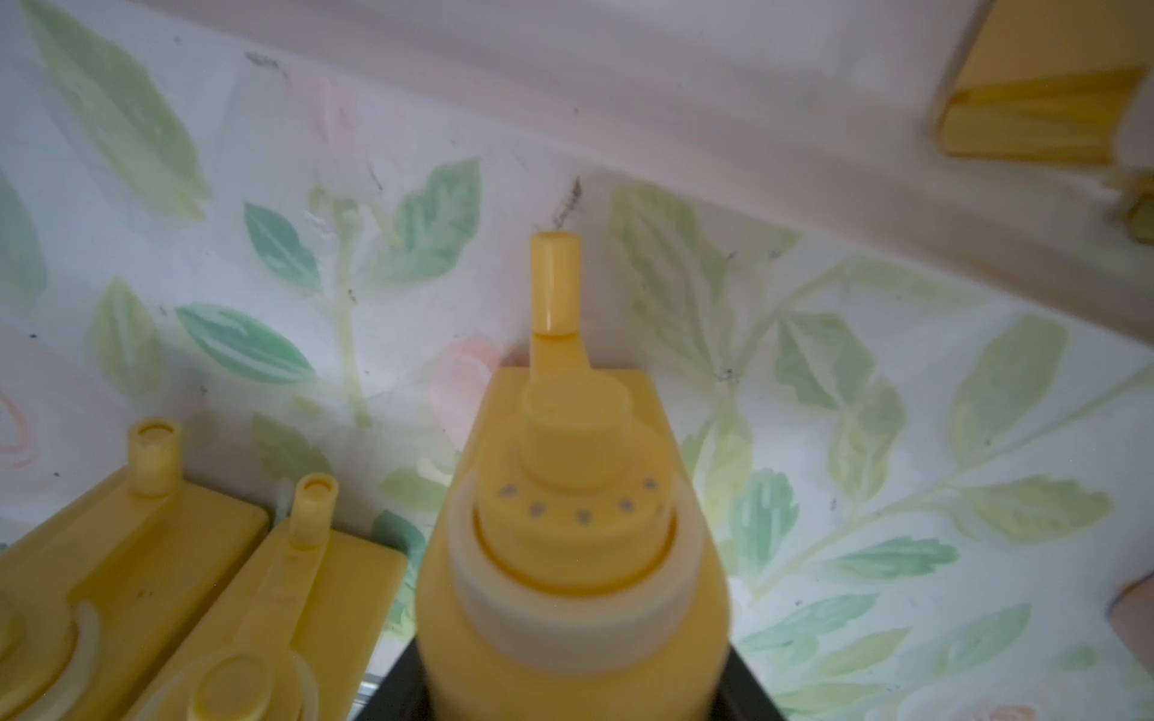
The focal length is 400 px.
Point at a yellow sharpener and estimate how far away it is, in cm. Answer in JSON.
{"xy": [274, 654], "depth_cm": 10.0}
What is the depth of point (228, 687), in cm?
8.8
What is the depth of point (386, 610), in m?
0.138
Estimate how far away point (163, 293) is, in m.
0.112
